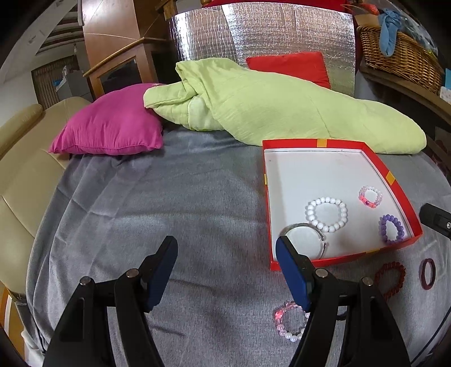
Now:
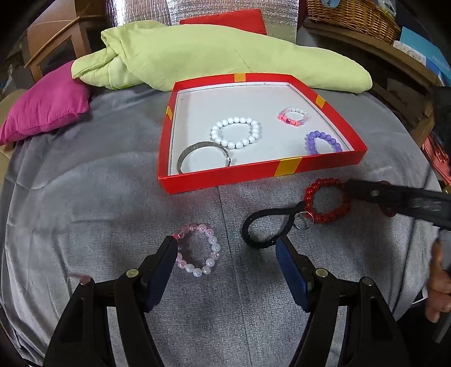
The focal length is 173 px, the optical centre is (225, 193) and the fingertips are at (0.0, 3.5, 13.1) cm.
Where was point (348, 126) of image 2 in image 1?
[411, 209]
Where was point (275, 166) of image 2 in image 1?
[360, 256]
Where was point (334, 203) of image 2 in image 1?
[392, 282]
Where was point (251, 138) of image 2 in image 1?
[340, 222]
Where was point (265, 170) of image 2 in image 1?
[352, 258]
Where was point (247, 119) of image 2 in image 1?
[336, 200]
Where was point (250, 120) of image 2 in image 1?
[339, 201]
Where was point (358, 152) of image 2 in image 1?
[415, 237]
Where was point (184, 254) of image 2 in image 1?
[285, 325]
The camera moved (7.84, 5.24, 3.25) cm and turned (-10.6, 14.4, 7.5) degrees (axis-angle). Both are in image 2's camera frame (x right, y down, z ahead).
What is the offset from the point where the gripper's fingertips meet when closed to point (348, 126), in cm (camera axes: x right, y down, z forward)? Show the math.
Same point in image 1: (411, 209)
Lens distortion: too large to triangulate
Estimated depth ≈ 19.8 cm
Right of the camera ≈ 18.6 cm
Down from the camera ≈ -10.2 cm
Offset = (right, down, depth) - fingertips = (18.6, -10.2, 19.8) - (0.0, 3.5, 13.1) = (18.6, -13.7, 6.7) cm
Between the fingers? no
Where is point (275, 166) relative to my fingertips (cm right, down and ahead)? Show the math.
Same point in image 1: (360, 256)
Lens distortion: too large to triangulate
Estimated depth ≈ 17.2 cm
Right of the camera ≈ 5.2 cm
Down from the camera ≈ -2.8 cm
Offset = (right, down, depth) - fingertips = (5.2, -2.8, 17.2) - (0.0, 3.5, 13.1) = (5.2, -6.3, 4.1) cm
Between the fingers? no
